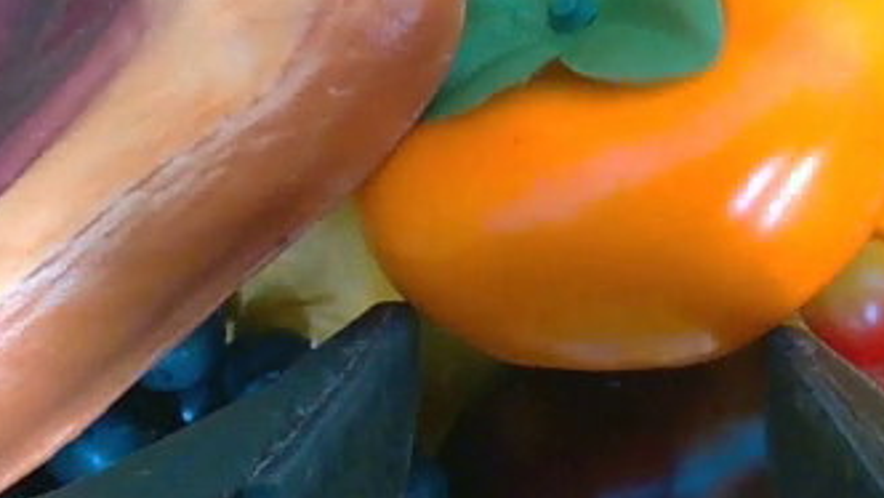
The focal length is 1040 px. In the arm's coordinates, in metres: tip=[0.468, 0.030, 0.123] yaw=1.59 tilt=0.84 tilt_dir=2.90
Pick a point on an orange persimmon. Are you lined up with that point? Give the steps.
Orange persimmon: pixel (645, 211)
Where the gripper would land if lowered straight down: (588, 338)
Gap right in the image ≈ -0.002 m
Gap up in the image ≈ 0.020 m
Image right, in the arm's axes = (cos(yaw), sin(yaw)) = (cos(1.59), sin(1.59)) = (-0.019, 1.000)
Image up, in the arm's axes = (-sin(yaw), cos(yaw)) = (-1.000, -0.019)
Move = gap right * image right + gap up * image up = -0.002 * (-0.019, 1.000) + 0.020 * (-1.000, -0.019) = (-0.020, -0.002) m
Target = tip + move = (0.468, 0.030) + (-0.020, -0.002) = (0.448, 0.028) m
Length of the move = sqrt((-0.020)^2 + (-0.002)^2) = 0.02010 m
Lined up (within 0.02 m)? 0.02010 >= 0.02, so no
